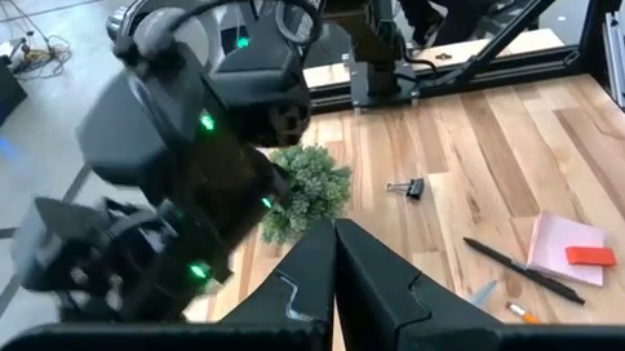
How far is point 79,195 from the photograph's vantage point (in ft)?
7.160

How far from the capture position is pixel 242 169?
23.8 cm

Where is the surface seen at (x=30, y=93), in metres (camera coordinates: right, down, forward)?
(-2.252, -0.654, 3.245)

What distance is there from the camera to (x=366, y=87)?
0.814 metres

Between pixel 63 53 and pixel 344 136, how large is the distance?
12.840ft

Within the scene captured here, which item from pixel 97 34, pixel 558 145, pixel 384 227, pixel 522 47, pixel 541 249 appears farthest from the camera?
pixel 97 34

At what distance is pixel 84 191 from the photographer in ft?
7.185

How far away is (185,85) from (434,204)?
18.56 inches

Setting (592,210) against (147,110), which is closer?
(147,110)

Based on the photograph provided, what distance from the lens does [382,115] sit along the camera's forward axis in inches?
30.76

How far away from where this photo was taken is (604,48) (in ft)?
2.267

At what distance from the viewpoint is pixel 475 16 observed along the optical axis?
1485 mm

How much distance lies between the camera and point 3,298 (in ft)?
5.764

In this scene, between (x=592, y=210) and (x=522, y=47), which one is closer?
(x=592, y=210)

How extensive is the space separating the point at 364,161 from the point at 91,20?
15.074ft

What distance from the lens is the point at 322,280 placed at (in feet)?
0.233

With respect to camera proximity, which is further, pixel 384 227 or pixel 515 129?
pixel 515 129

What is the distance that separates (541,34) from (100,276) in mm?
935

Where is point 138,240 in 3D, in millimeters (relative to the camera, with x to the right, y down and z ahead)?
(-90, 34, 215)

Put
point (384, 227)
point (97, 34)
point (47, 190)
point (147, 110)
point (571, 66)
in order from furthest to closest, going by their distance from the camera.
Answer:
point (97, 34) > point (47, 190) > point (571, 66) > point (384, 227) > point (147, 110)

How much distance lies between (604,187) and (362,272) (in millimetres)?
625

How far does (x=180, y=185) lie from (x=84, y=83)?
3.505 metres

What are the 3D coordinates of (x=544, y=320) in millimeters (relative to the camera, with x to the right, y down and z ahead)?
(253, 159, 462)
